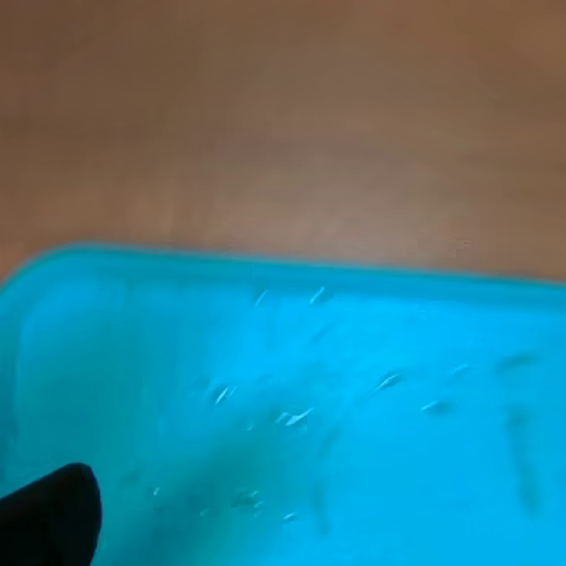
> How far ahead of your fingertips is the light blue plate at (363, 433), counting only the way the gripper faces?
187 millimeters.
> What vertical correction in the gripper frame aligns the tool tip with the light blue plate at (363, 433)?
Down: 142 millimeters.
